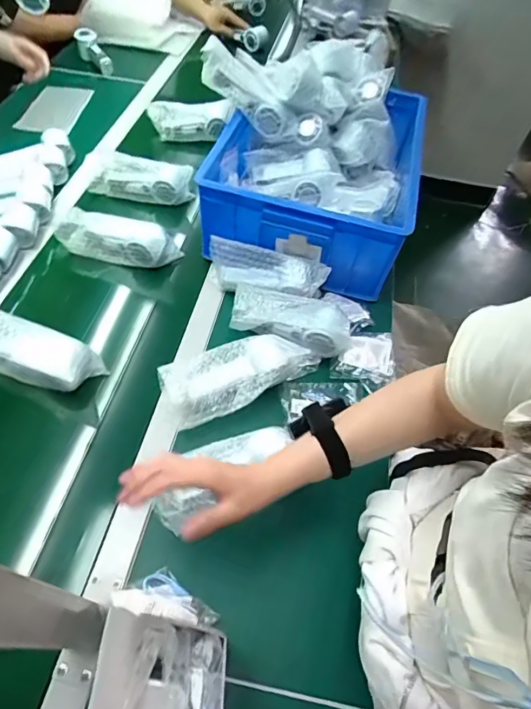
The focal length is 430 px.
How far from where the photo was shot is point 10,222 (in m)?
0.72

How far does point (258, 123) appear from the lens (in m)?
0.77

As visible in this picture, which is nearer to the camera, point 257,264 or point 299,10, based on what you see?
point 257,264

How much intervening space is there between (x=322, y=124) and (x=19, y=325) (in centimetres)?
61.6

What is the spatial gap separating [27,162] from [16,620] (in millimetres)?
864

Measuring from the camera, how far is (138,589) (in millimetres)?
458

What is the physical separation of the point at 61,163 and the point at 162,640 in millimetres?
872

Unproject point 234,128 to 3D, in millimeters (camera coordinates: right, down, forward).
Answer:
(-54, -402, 758)

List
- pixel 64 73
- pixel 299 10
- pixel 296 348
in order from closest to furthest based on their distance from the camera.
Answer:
pixel 296 348 < pixel 64 73 < pixel 299 10

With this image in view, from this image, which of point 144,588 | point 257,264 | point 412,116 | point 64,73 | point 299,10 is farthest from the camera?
point 299,10

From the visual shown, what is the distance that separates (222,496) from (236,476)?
26 mm

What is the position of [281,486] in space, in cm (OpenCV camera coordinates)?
(1.6, 12.5, 40.5)

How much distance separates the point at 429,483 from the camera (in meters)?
0.44

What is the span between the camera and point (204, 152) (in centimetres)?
103.7

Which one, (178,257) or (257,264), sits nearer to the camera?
(257,264)

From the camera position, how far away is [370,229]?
0.65 meters

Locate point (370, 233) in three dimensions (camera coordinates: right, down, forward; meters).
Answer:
(0.162, -0.186, 0.654)

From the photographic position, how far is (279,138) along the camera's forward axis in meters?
0.79

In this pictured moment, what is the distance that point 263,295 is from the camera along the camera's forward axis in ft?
2.14

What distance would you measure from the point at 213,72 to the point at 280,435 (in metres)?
0.65

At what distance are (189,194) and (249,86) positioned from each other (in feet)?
0.75

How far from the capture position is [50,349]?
60.0 centimetres

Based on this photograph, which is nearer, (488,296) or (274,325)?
(274,325)
